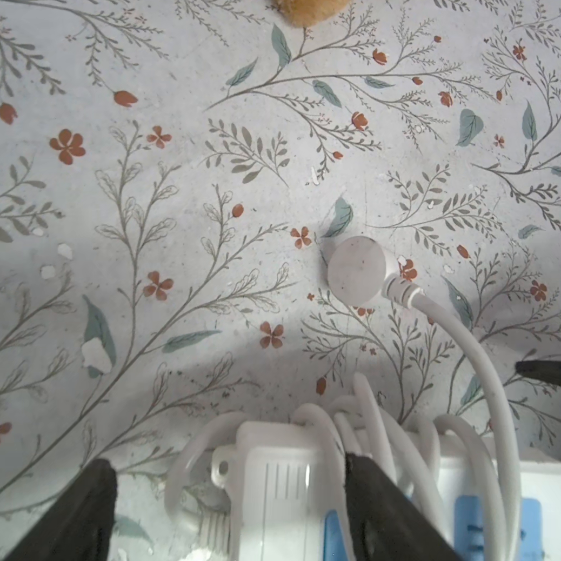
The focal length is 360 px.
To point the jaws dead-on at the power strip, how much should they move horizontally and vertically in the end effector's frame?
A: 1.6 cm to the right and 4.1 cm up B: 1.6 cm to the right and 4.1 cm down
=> B
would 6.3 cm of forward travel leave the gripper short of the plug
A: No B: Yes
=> B
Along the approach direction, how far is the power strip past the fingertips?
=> 1.6 cm
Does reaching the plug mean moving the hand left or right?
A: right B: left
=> A
